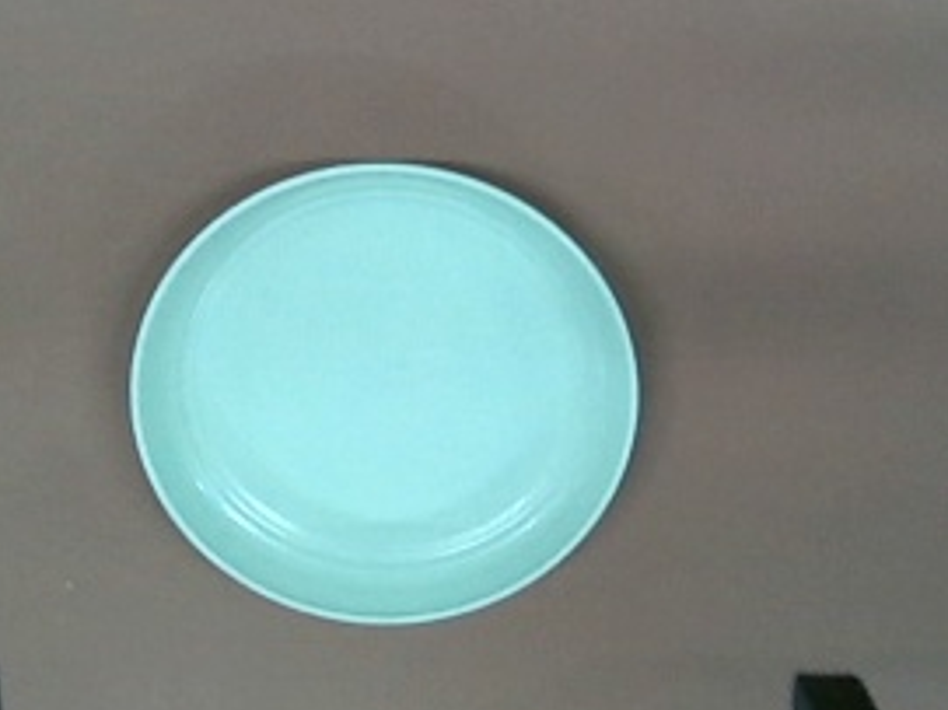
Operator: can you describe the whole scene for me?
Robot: an empty, shiny mint green plate with a raised rim sits on a plain brownish-grey surface, seen from above. a small piece of something black pokes in at the bottom edge, over on the right.
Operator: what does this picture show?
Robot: it shows a round, light turquoise-green plate with nothing on it, resting on a plain brownish-grey surface.
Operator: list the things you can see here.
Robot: a mint green plate, a plain brownish-grey surface and a bit of something black at the bottom edge.
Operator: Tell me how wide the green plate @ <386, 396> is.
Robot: Looks like 20.0 cm.
